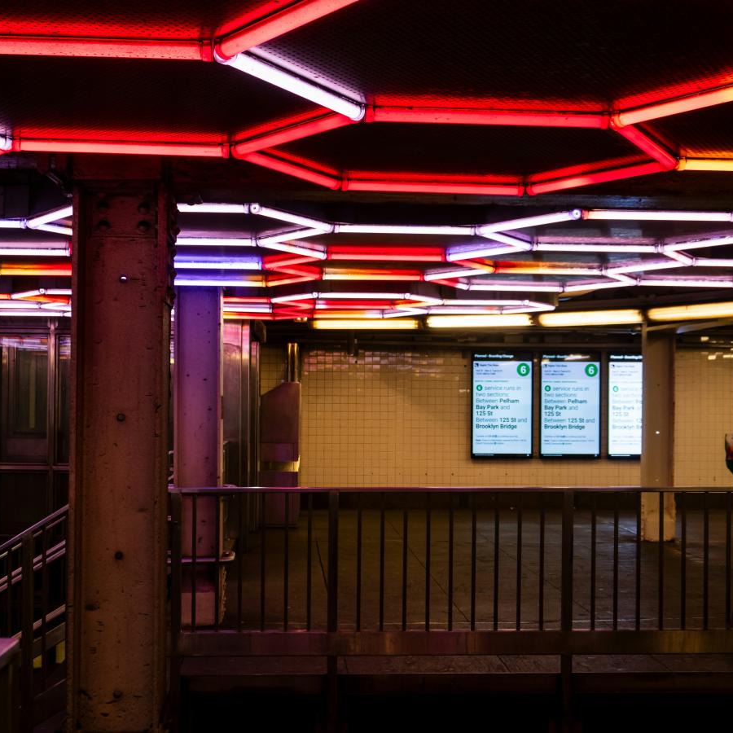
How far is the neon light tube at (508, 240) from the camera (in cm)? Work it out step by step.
Edges: (478, 234), (532, 247)
Actual size ~ 38.8 cm
Size in the image = sqrt((532 - 478)**2 + (247 - 234)**2) = 56 px
Focal length ~ 790 px
Distance from the camera = focal length * actual size / size in the image = 790 * 38.8 / 56 = 547.4 cm
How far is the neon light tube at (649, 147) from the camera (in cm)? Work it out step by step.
Edges: (616, 126), (675, 169)
Actual size ~ 33.2 cm
Size in the image = sqrt((675 - 616)**2 + (169 - 126)**2) = 73 px
Distance from the camera = focal length * actual size / size in the image = 790 * 33.2 / 73 = 359.3 cm
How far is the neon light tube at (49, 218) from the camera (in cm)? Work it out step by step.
Edges: (27, 226), (72, 209)
Actual size ~ 29.5 cm
Size in the image = sqrt((72 - 27)**2 + (226 - 209)**2) = 48 px
Distance from the camera = focal length * actual size / size in the image = 790 * 29.5 / 48 = 485.5 cm
